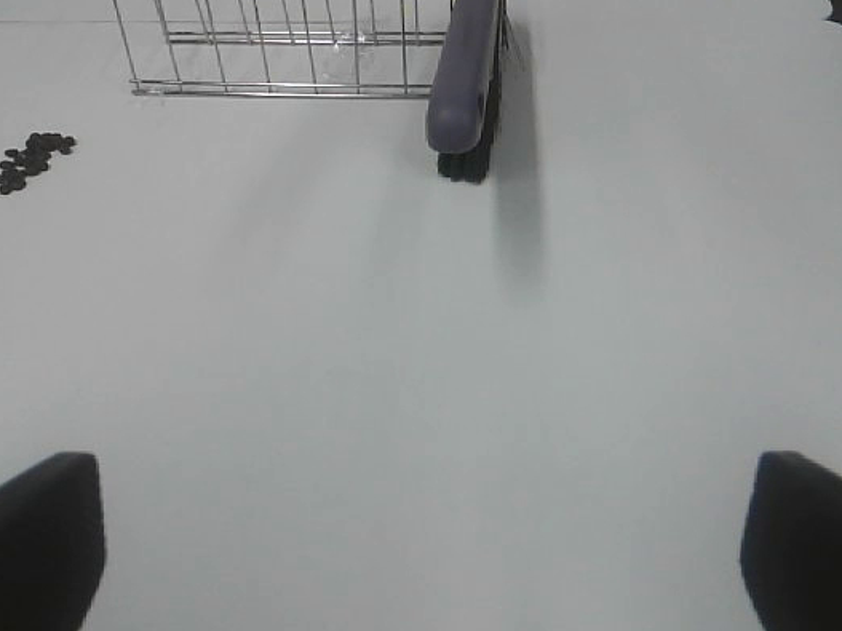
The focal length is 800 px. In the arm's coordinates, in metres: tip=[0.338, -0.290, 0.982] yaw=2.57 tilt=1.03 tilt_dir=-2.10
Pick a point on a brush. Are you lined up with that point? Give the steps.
Brush: at (465, 72)
Spot straight below the gripper: below the picture
Error right in the picture ≈ 0.018 m
Error up in the picture ≈ 0.306 m
Picture right, in the arm's axes = (cos(yaw), sin(yaw)) = (cos(2.57), sin(2.57)) = (-0.841, 0.541)
Picture up, in the arm's axes = (-sin(yaw), cos(yaw)) = (-0.541, -0.841)
Move = error right × picture right + error up × picture up = 0.018 × (-0.841, 0.541) + 0.306 × (-0.541, -0.841) = (-0.181, -0.248) m
Target = tip + move = (0.338, -0.290) + (-0.181, -0.248) = (0.157, -0.538) m
Length of the move = √((-0.181)² + (-0.248)²) = 0.307 m
Lined up (within 0.02 m)? 0.307 ≥ 0.02, so no
